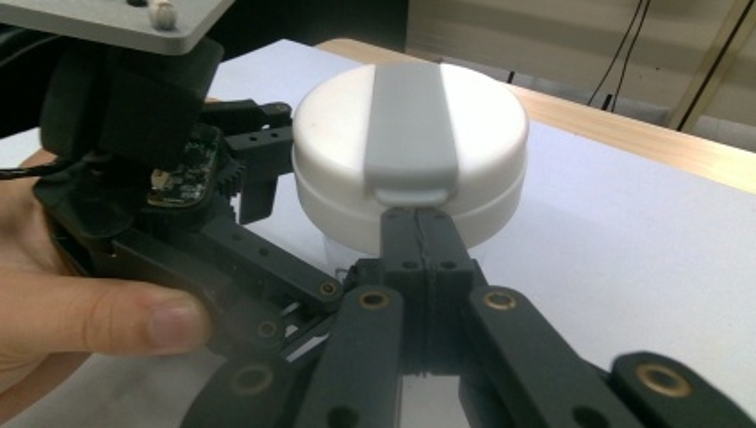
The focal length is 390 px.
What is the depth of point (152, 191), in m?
0.09
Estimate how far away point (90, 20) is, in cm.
6.4
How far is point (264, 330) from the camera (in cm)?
8.1
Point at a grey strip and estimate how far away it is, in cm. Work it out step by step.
Pixel: (410, 154)
Endpoints: (368, 134), (451, 134)
Apparent size = 451 − 368 = 83 px
Real size ≈ 2.6 cm
Depth = focal length × real size ÷ apparent size = 390 × 2.6 ÷ 83 = 12.2 cm
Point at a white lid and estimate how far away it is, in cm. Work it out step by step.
Pixel: (410, 129)
Endpoints: (295, 166), (524, 146)
Apparent size = √((524 − 295)² + (166 − 146)²) = 230 px
Real size ≈ 7.1 cm
Depth = focal length × real size ÷ apparent size = 390 × 7.1 ÷ 230 = 12.0 cm
